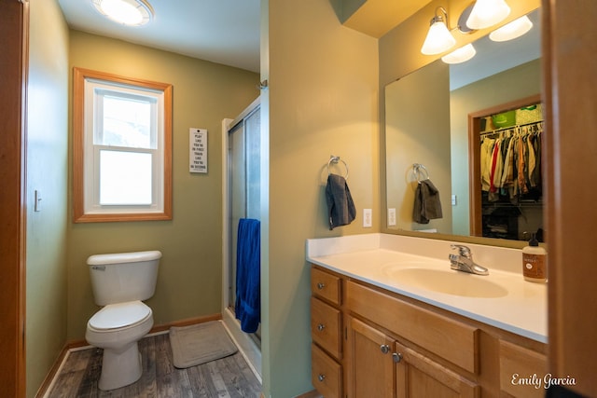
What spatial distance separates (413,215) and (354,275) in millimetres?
668

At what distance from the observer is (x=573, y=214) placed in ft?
0.82

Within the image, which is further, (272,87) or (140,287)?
(140,287)

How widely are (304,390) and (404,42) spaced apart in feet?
7.15

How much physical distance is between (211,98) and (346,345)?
95.0 inches

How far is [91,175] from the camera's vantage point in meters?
2.14

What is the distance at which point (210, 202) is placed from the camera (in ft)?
8.38

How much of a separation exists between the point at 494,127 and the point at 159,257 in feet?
8.04

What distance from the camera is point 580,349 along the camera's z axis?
25 centimetres

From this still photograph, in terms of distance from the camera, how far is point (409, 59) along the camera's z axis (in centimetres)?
159

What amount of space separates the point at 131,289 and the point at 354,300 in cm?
181

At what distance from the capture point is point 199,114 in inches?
98.7

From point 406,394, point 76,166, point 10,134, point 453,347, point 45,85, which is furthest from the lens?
point 76,166

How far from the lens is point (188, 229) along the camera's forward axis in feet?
8.06

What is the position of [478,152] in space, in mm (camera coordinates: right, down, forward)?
(906, -235, 1306)

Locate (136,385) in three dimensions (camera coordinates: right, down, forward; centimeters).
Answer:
(-106, 122, 169)

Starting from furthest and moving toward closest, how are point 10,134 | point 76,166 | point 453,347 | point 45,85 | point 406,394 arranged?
1. point 76,166
2. point 45,85
3. point 10,134
4. point 406,394
5. point 453,347

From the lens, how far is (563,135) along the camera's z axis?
256 mm

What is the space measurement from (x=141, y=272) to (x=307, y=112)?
181cm

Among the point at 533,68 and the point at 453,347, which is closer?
the point at 453,347

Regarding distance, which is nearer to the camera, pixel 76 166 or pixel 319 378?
pixel 319 378

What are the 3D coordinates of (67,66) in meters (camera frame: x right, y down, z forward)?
(-1.79, -1.03, 2.01)

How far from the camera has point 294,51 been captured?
1.46m
